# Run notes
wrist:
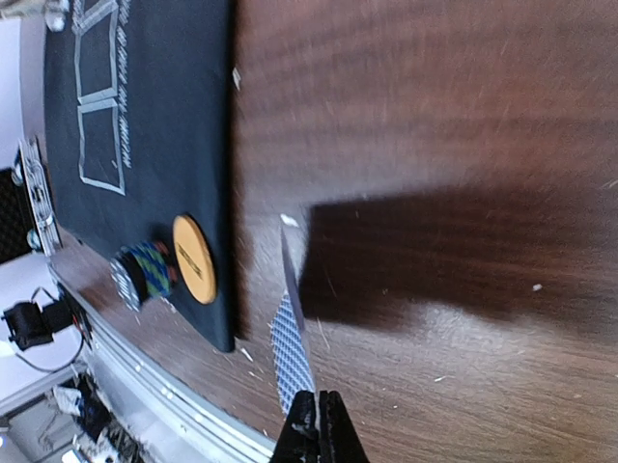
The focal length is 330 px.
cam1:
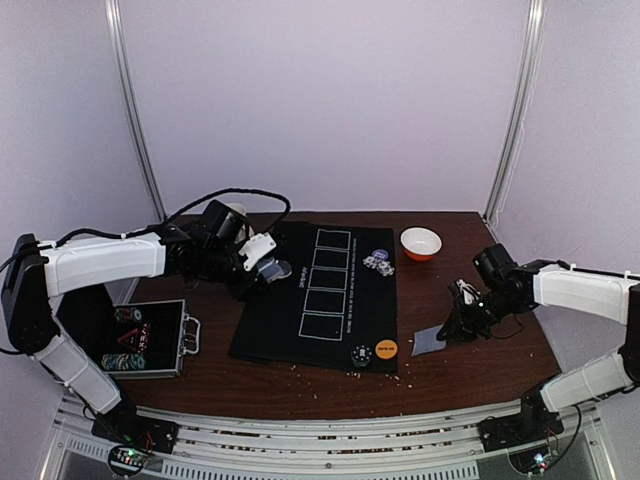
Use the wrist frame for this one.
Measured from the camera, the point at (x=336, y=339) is 6in away.
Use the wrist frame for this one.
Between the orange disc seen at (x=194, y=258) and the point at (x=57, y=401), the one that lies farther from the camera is the point at (x=57, y=401).
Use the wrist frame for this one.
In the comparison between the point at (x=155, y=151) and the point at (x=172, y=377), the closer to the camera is the point at (x=155, y=151).
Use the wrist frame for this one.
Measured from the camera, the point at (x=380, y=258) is 5in away.
